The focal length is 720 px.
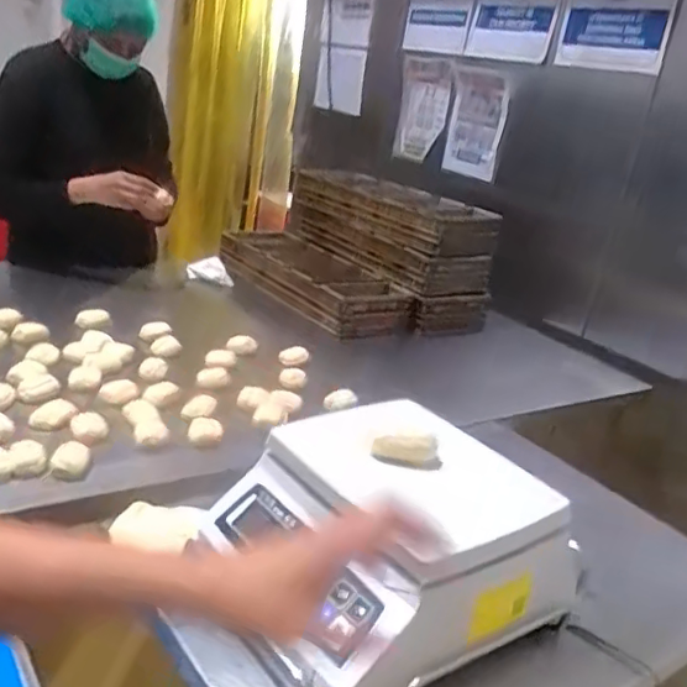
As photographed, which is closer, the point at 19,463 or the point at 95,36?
the point at 19,463

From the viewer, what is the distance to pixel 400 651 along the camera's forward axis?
0.549m

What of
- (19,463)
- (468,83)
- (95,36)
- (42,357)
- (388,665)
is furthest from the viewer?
(468,83)

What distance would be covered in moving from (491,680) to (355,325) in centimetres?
105.9

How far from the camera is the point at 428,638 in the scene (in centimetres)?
55.1

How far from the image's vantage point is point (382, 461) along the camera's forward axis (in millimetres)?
665

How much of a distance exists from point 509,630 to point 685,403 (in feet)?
3.792

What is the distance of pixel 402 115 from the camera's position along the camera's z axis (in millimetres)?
2489

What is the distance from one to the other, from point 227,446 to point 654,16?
125.0 centimetres

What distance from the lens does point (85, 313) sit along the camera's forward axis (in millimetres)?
1462

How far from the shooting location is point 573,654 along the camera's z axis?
2.197 feet

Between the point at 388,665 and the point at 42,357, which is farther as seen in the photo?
the point at 42,357

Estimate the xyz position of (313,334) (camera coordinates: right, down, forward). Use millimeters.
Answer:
(-74, -23, 1756)

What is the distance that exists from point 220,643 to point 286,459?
167 mm

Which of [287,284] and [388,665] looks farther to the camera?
[287,284]

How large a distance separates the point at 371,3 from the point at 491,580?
247.3 centimetres

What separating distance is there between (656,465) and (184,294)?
1247 mm

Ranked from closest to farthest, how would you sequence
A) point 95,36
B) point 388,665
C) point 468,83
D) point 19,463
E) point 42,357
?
point 388,665, point 19,463, point 42,357, point 95,36, point 468,83

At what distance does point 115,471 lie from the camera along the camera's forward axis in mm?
979

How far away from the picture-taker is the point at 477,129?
2255 mm

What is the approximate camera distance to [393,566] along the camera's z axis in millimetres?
548

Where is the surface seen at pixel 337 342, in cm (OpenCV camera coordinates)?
(-1.3, -0.1, 170.9)

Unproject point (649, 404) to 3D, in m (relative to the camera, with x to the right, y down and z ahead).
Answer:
(0.693, 0.138, 1.615)
